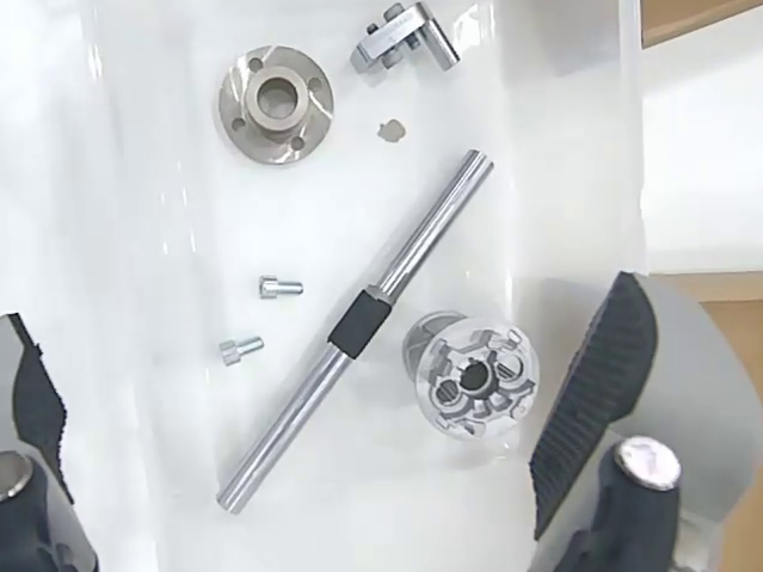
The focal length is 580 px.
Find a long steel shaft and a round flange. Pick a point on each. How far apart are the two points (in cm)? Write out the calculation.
Long steel shaft: at (414, 248), depth ≈ 30.5 cm
Round flange: at (277, 102), depth ≈ 28.4 cm
Offset across the image ≈ 10.2 cm
Depth offset = 30.5 - 28.4 = 2.1 cm
Straight-line distance = sqrt(offset across the image^2 + depth offset^2) = sqrt(10.2^2 + 2.1^2) = 10.4 cm
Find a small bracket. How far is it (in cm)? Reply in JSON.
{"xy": [406, 41], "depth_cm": 29.3}
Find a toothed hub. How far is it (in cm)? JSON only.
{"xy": [469, 376], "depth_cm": 26.4}
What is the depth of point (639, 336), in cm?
8.9
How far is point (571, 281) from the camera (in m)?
0.273
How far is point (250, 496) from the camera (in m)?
0.310
